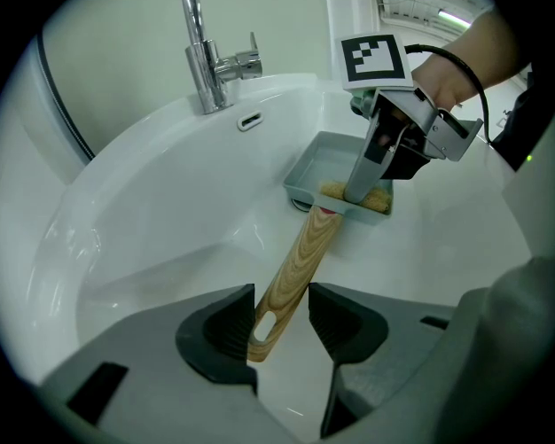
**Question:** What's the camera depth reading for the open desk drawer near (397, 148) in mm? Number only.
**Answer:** Can't see any open desk drawer.

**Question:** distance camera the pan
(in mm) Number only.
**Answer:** 250

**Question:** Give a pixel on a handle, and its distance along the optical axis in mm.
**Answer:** (296, 265), 110 mm

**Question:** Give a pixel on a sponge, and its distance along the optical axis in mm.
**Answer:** (375, 200), 145 mm

